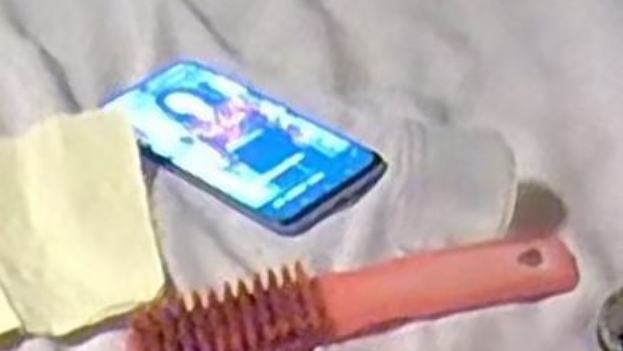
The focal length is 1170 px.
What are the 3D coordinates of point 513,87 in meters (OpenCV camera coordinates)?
(0.111, -0.048, 0.647)

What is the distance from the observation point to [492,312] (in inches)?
19.39

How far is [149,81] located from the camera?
0.666 metres

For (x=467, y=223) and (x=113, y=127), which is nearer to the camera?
(x=467, y=223)

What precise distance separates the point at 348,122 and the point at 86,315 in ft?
0.621

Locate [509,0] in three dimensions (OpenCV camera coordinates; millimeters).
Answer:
(120, -105, 713)

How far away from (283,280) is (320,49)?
0.230 meters

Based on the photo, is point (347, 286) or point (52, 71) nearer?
point (347, 286)

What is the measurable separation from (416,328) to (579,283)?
0.251 feet

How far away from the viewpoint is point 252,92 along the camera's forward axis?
64.5cm

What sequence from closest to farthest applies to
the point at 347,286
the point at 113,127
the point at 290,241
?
the point at 347,286 → the point at 290,241 → the point at 113,127

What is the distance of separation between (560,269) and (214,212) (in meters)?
0.169

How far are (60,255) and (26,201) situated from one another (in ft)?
0.152

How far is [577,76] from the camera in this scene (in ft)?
2.097

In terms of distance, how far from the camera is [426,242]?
530mm

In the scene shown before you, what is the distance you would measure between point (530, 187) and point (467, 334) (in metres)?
0.090

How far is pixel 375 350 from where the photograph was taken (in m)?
0.478

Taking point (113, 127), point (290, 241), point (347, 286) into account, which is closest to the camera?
point (347, 286)

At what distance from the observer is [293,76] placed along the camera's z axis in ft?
2.206

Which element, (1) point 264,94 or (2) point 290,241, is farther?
(1) point 264,94

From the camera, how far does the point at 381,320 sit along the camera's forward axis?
0.486 m

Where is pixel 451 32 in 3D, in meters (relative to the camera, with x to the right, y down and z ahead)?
(0.082, -0.084, 0.693)

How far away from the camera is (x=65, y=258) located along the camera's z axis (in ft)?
1.743
